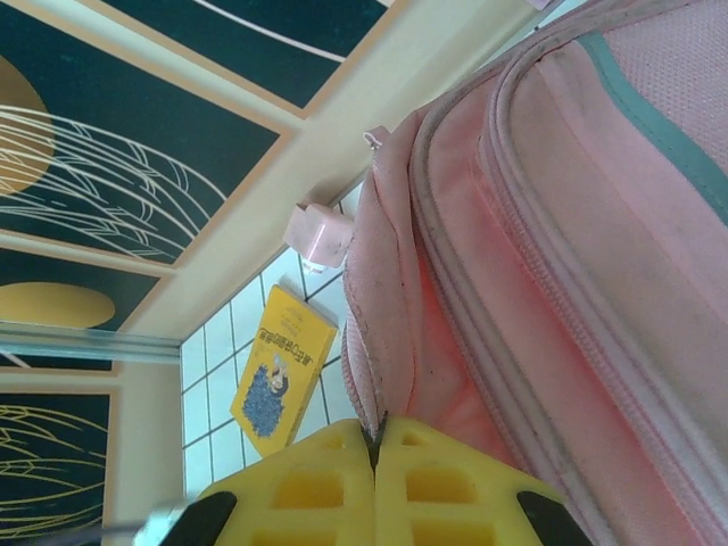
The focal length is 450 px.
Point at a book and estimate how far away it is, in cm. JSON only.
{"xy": [294, 338], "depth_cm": 59.7}
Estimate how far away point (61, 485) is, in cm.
70.9
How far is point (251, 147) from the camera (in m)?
0.531
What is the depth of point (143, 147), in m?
0.498
